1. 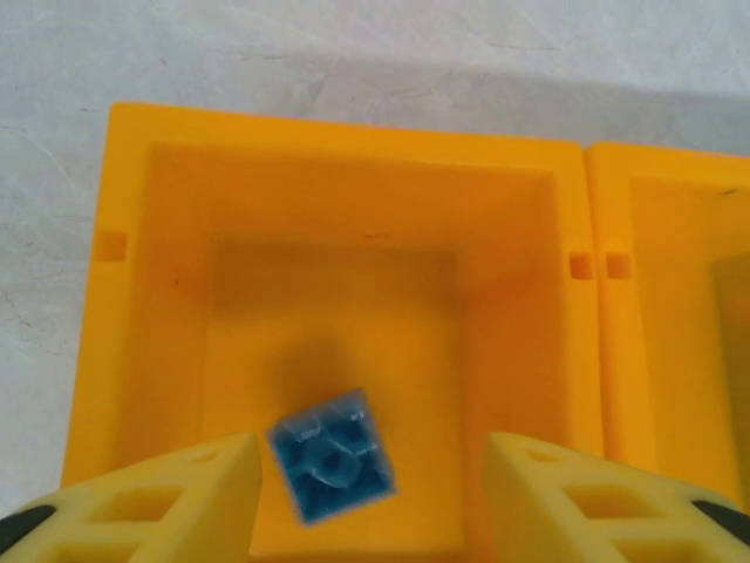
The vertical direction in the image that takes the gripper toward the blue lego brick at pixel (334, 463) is down.
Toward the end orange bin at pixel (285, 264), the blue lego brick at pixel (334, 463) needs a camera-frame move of 2.2 cm left, 6.3 cm up and 3.6 cm forward.
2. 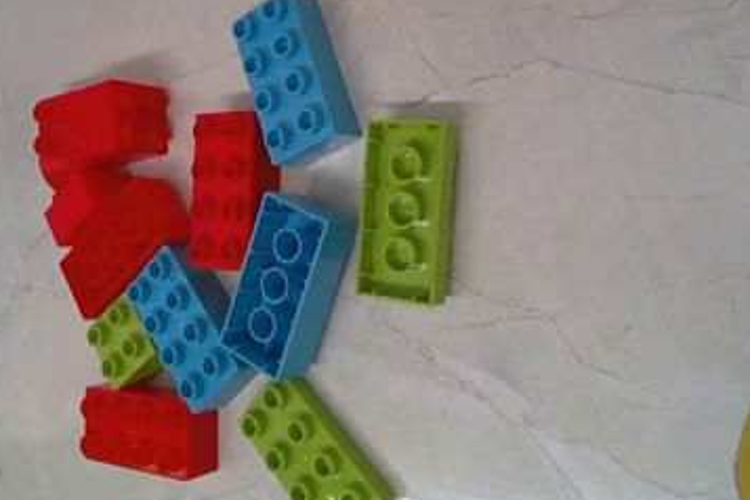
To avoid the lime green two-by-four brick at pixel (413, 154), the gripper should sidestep left.
